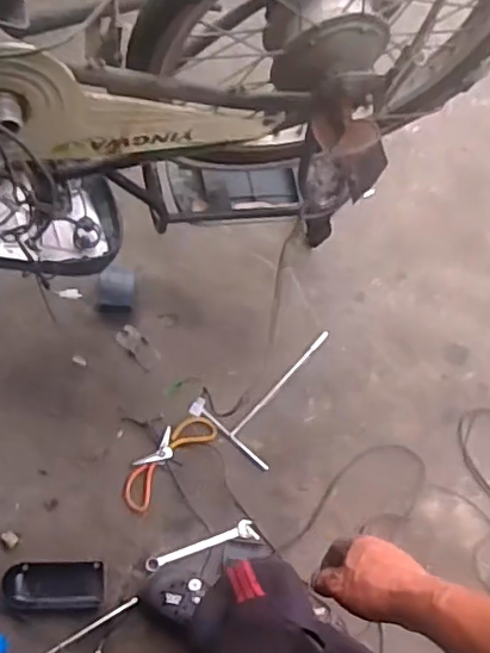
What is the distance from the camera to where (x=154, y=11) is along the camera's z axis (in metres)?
0.768

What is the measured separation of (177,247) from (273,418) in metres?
0.415

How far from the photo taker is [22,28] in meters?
0.710

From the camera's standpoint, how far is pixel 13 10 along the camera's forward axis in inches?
28.56

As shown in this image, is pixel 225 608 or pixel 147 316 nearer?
pixel 225 608

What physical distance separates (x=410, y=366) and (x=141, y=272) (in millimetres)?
595

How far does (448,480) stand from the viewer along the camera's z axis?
4.464ft

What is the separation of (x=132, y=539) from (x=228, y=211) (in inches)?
25.23

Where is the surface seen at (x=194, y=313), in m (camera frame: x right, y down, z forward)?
(-0.110, -0.021, 1.457)

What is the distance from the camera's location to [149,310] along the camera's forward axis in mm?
1448

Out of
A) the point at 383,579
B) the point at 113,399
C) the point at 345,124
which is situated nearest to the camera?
the point at 383,579

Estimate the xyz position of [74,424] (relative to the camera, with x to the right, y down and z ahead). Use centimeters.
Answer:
(-35.2, 20.1, 134.3)

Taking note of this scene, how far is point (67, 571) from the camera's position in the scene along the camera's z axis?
4.004 feet

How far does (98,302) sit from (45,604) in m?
0.629

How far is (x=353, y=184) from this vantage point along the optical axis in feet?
4.102

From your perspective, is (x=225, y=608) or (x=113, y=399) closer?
(x=225, y=608)

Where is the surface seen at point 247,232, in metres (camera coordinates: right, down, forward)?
(-0.001, -0.187, 1.483)

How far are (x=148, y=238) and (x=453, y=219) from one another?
655mm

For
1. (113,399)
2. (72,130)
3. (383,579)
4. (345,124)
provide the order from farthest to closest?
(113,399)
(345,124)
(72,130)
(383,579)

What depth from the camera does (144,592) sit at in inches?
47.63

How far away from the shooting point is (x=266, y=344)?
144.3 centimetres

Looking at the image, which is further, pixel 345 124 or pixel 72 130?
pixel 345 124

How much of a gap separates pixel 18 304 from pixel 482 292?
3.222 feet
